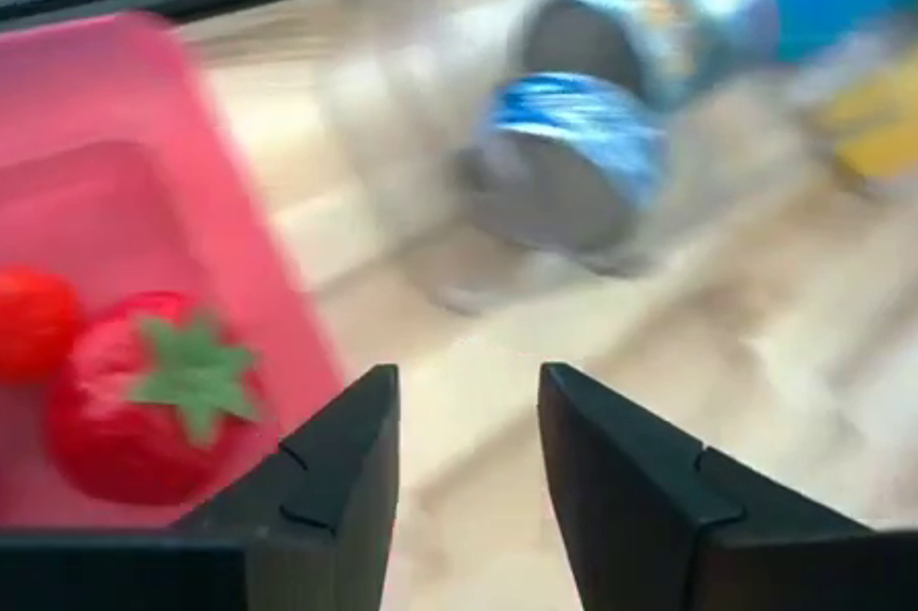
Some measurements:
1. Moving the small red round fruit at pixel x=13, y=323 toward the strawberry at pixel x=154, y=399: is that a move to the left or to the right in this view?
Right
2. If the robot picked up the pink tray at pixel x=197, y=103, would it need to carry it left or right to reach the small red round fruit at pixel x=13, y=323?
Left
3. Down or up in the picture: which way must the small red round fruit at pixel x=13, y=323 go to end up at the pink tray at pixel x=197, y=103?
Up
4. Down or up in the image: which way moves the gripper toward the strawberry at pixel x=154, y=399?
Down
